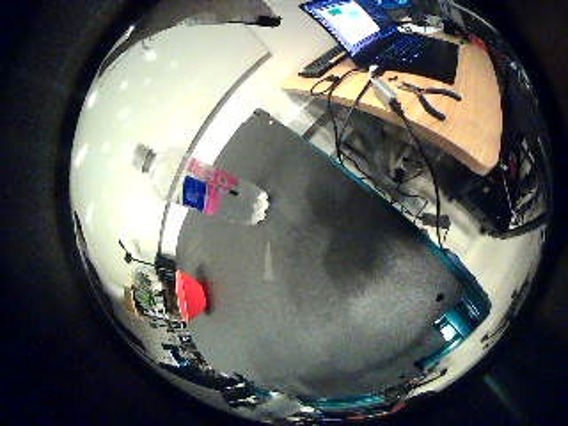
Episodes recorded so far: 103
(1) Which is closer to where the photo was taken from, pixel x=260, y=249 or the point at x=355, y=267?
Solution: point at x=355, y=267
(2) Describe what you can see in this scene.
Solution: A fisheye view shows a clear plastic bottle with a pink and blue label and a red object by a dark grey surface. At the upper right, a wooden desk holds an open laptop, a pair of pliers and some cables. The edges of the image are black.
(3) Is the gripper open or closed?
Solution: No gripper fingers can be clearly seen, so it's not possible to tell.
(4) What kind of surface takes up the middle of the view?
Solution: A flat dark grey surface fills the middle of the view.
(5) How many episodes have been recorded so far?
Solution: 103 episodes
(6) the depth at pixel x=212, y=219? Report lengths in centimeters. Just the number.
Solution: 35
